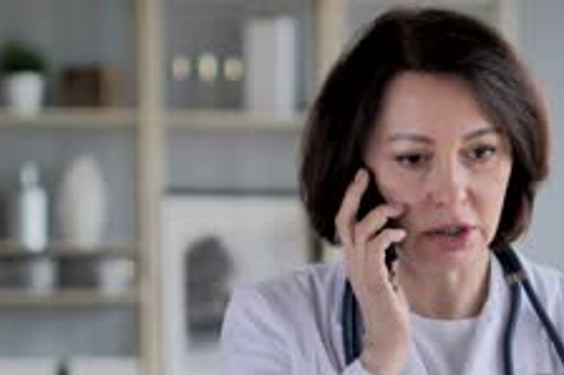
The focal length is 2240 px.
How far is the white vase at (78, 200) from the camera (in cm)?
757.4
